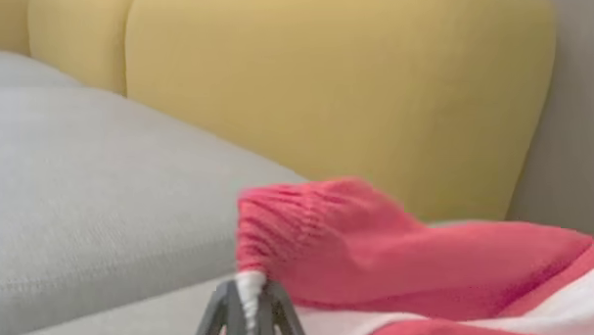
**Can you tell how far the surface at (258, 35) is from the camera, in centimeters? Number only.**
98.3

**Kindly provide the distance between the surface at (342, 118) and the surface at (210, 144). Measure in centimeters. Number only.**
24.7

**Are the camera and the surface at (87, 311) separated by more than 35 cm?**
Yes

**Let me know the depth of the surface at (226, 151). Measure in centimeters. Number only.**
87.4

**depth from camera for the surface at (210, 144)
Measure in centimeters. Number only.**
89.8

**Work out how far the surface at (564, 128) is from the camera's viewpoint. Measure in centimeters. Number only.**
87.6

